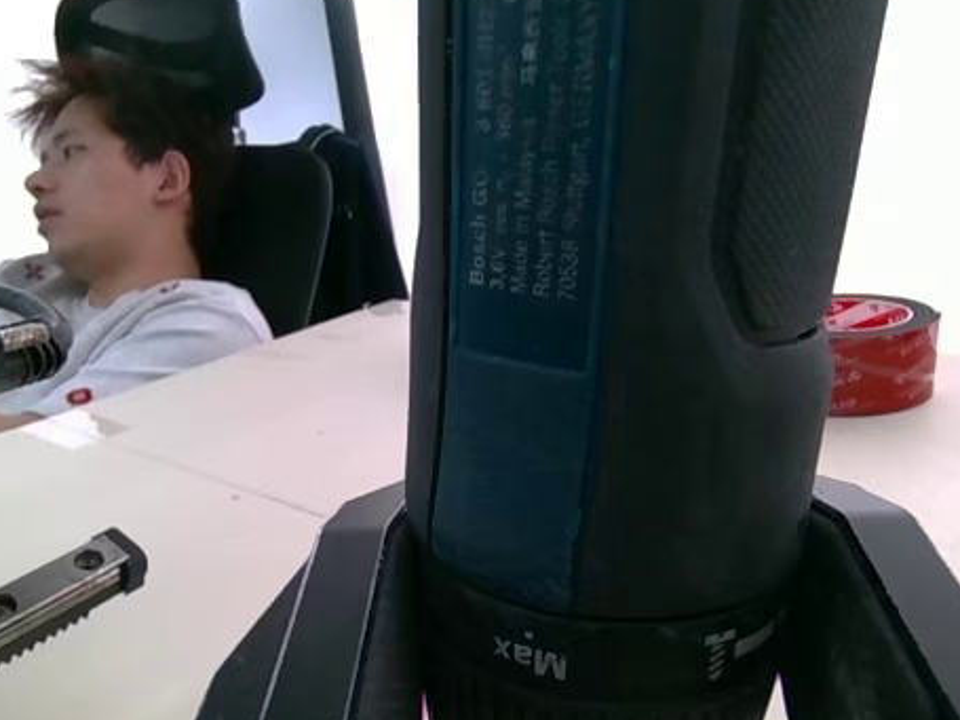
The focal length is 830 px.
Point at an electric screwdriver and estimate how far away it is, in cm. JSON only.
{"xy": [642, 131], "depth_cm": 5.6}
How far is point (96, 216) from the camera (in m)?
0.936
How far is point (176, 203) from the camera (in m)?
0.968
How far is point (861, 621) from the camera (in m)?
0.066
